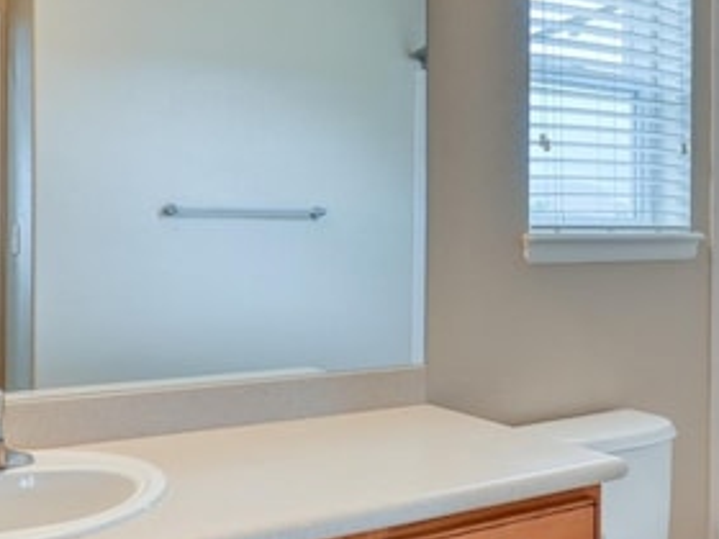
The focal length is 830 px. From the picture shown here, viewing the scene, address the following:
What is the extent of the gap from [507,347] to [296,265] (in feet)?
1.94

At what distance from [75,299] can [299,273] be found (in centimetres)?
46

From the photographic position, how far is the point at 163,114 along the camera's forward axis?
1610 millimetres

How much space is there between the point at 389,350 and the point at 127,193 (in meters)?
0.65

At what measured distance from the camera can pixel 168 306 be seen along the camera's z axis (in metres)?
1.62

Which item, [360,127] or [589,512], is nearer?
[589,512]

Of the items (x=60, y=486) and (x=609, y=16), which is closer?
(x=60, y=486)

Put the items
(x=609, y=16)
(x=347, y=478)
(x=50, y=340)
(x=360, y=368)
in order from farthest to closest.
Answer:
(x=609, y=16) → (x=360, y=368) → (x=50, y=340) → (x=347, y=478)

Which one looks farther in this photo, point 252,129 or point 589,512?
point 252,129

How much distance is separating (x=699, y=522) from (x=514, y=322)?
3.11 feet

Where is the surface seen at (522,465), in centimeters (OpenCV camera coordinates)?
(26, 31, 134)

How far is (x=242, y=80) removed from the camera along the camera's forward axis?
169 cm

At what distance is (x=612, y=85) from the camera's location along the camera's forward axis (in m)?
2.21

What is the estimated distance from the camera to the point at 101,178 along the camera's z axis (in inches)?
61.4

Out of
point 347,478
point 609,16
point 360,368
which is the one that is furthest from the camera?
point 609,16

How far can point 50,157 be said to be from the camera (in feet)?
4.98

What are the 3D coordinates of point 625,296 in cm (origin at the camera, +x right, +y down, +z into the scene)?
(71, 7, 225)

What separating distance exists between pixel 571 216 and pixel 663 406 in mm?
635

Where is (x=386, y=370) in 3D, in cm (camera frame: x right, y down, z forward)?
(6, 22, 182)

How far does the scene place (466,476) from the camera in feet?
4.21

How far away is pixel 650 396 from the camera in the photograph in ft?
7.59

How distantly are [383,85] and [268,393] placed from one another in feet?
2.35

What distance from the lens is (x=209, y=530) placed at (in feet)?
3.41
